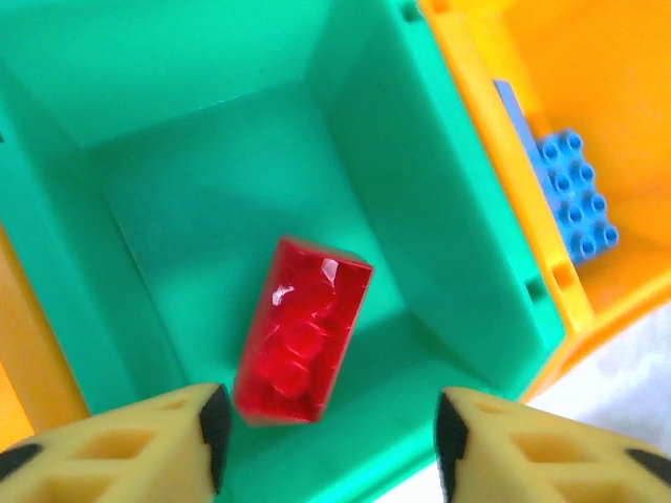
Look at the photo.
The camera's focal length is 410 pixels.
how long is the red lego at pixel [302, 332] Answer: 6.1 centimeters.
Measure the green bin at pixel [441, 210] to the red lego at pixel [302, 332], straight line. Answer: 6.1 centimeters.
Set the gripper width for the red lego at pixel [302, 332]: how wide is it? Answer: 3.3 centimeters.
Which of these two is further from the camera: the blue lego at pixel [577, 194], the red lego at pixel [302, 332]? Answer: The blue lego.
Find the depth of the green bin. Answer: 13.4 centimeters.
